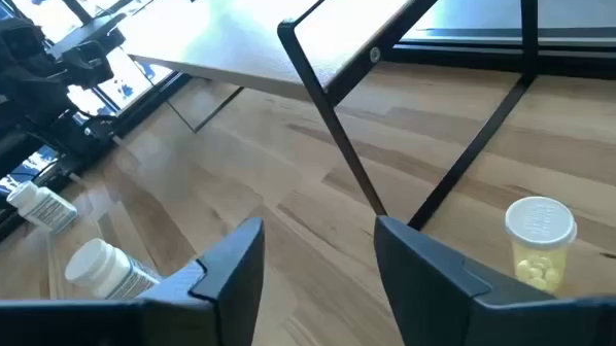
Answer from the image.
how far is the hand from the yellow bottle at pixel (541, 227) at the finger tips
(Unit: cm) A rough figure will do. Approximately 12 centimetres.
